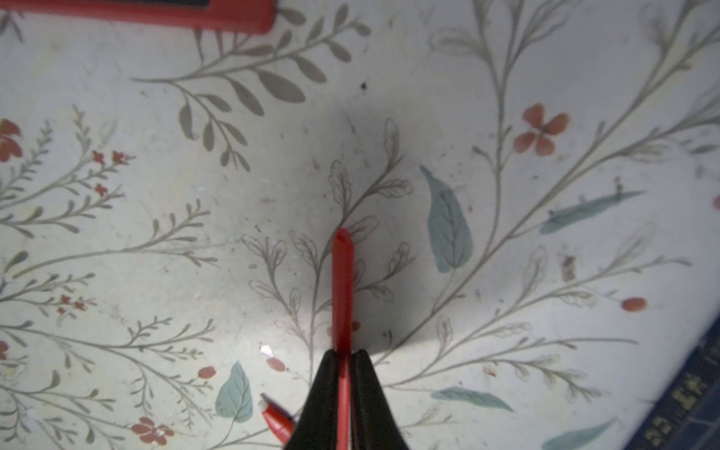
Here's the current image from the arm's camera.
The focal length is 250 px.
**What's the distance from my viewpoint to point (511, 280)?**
The camera is 87 millimetres from point (511, 280).

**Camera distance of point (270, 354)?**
Depth: 102 millimetres.

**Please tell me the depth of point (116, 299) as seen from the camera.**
Depth: 97 millimetres.

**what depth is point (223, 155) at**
The camera is 79 millimetres from point (223, 155).

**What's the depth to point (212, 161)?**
Estimated at 79 millimetres.

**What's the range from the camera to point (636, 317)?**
Looks like 89 millimetres.

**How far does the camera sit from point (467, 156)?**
Approximately 75 millimetres.

